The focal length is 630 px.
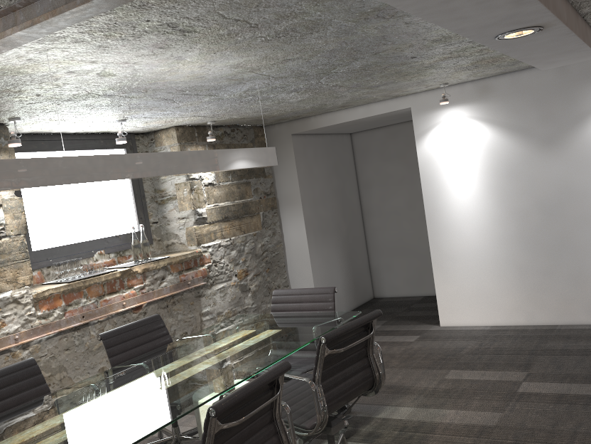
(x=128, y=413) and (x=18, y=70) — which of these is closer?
(x=128, y=413)

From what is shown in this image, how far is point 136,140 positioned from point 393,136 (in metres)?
3.11

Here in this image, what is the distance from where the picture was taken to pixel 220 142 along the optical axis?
19.3ft

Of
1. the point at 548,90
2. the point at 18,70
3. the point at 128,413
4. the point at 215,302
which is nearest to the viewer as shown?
the point at 128,413

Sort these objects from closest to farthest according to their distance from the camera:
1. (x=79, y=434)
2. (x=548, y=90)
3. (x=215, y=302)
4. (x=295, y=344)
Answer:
(x=79, y=434), (x=295, y=344), (x=548, y=90), (x=215, y=302)

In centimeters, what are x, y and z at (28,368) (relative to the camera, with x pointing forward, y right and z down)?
(311, -132, 72)

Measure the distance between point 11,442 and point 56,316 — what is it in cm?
193

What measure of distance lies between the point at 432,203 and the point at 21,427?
13.5 feet

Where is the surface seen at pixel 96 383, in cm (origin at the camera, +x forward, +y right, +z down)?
(296, -94, 76)

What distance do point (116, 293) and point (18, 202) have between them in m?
0.99

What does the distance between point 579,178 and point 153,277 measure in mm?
3501

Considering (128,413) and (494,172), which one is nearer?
(128,413)

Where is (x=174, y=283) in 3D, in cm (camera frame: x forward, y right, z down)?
(512, -99, 50)

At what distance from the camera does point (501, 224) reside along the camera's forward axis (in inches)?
214

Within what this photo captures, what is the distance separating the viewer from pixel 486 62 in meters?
4.51

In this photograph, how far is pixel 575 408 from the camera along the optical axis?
356 cm

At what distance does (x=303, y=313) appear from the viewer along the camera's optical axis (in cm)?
386

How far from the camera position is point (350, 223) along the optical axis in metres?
7.34

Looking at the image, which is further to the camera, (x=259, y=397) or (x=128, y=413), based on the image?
(x=128, y=413)

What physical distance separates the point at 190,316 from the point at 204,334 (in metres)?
1.60

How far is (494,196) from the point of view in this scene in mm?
5443

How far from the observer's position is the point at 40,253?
4542 millimetres

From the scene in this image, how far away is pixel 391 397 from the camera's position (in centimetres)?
418
